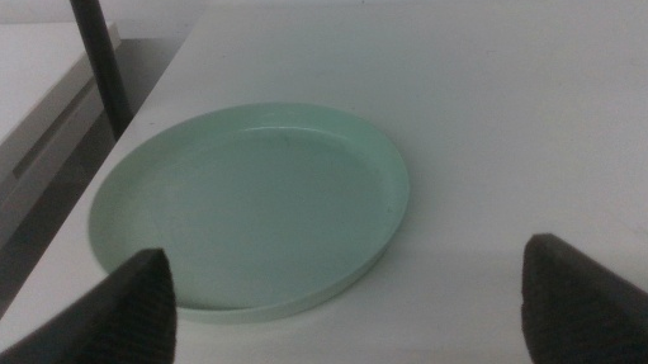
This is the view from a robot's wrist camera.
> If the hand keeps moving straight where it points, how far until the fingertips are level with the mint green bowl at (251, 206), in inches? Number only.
8.5
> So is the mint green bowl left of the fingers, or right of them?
left
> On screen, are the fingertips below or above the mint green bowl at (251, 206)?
below
